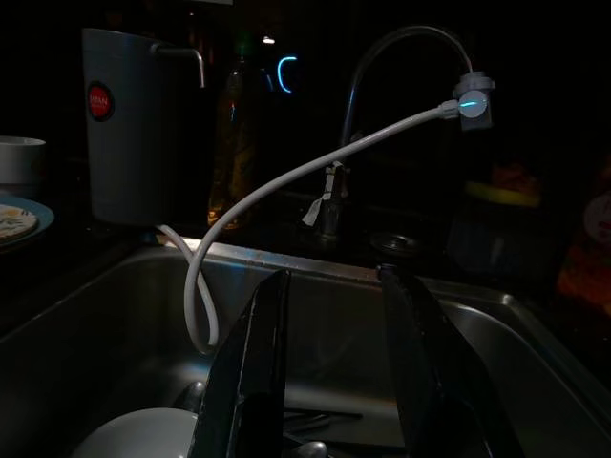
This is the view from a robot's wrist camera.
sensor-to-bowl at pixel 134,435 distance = 42.1 cm
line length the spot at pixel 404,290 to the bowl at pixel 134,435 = 45.1 cm
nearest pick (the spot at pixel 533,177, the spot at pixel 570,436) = the spot at pixel 570,436
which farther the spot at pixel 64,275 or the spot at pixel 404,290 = the spot at pixel 64,275
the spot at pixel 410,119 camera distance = 43.2 cm
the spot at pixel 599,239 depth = 47.8 cm
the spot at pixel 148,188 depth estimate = 52.9 cm
